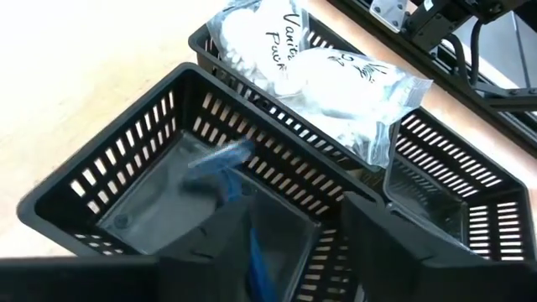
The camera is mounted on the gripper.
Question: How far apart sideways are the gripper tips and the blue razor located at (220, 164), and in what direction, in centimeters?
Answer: left: 4.4

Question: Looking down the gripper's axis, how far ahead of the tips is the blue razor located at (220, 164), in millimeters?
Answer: 72

